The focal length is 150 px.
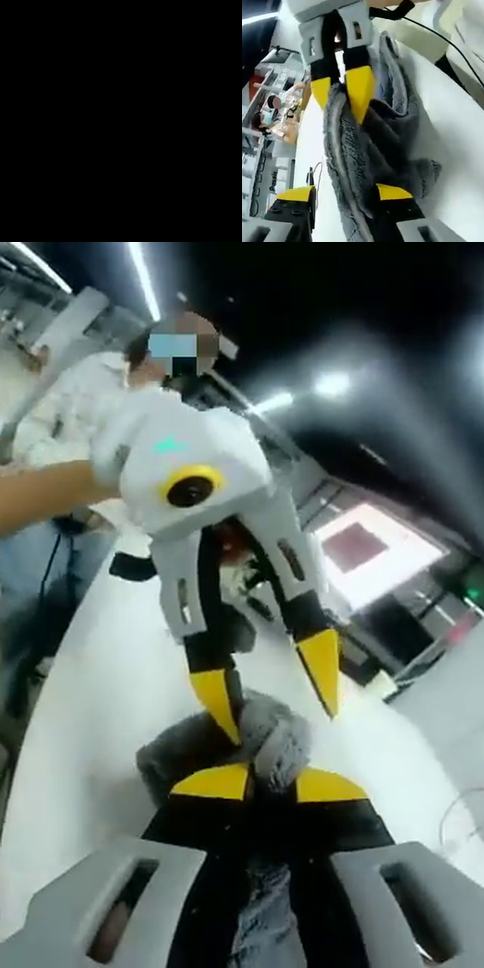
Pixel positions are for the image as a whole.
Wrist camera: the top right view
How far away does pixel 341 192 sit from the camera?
9.7 cm

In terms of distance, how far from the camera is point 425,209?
0.154 metres

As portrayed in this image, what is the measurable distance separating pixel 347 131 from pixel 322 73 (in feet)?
0.202

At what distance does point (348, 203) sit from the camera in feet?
0.301

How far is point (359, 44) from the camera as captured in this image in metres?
0.124

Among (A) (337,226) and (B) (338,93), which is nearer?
(B) (338,93)

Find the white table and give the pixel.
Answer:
(466, 184)

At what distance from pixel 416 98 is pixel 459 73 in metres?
0.137

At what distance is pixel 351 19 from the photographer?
0.409 feet

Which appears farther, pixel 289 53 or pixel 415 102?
pixel 289 53

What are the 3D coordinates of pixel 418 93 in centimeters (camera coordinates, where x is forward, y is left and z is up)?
(22.4, -8.9, 4.3)

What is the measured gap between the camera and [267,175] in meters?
2.249

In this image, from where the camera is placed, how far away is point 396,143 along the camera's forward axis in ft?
0.586

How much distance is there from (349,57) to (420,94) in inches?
5.48

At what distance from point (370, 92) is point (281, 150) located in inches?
73.40

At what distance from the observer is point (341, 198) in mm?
95

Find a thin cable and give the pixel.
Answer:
(310, 175)

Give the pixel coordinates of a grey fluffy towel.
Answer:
[375,142]

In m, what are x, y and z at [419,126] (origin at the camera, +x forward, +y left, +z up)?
(0.208, -0.082, -0.009)

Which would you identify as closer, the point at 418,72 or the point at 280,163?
the point at 418,72
